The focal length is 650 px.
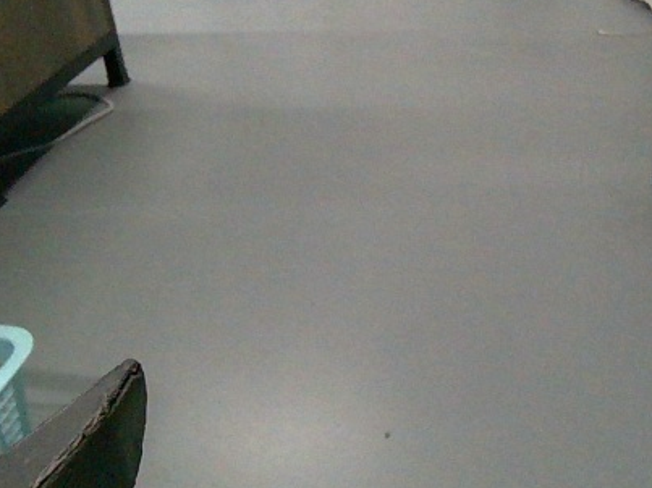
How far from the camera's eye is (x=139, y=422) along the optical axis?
0.10 metres

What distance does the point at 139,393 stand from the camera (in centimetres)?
9.9

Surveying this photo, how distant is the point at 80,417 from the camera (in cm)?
8.4

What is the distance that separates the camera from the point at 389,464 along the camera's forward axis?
735 mm

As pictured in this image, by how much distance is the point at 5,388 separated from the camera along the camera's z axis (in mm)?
610

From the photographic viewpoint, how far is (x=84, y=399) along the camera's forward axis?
0.09 meters

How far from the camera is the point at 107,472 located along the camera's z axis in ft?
0.28

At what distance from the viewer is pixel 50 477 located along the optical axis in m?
0.07
